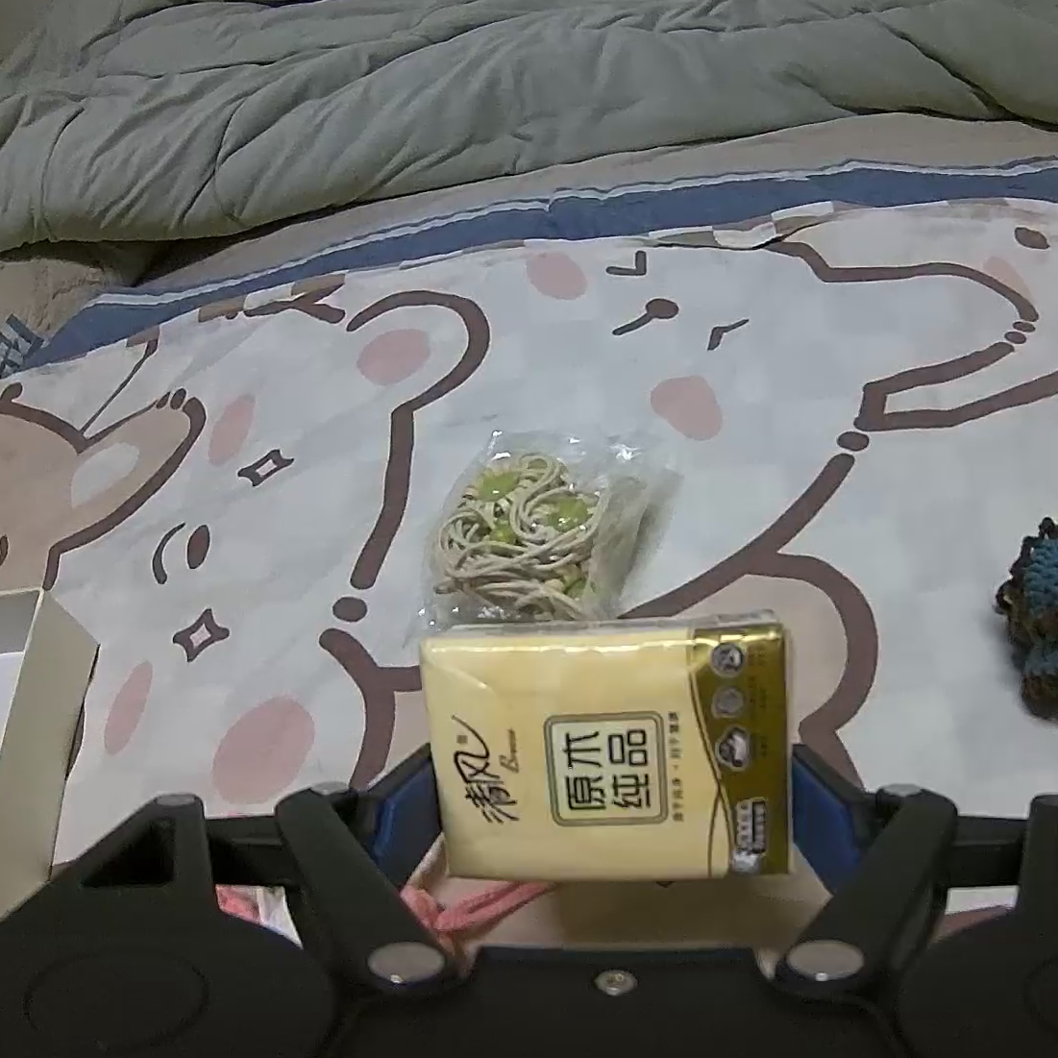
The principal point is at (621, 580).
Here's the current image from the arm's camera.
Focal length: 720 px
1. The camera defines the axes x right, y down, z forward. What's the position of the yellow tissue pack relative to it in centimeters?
(0.2, 2.8, 12.1)
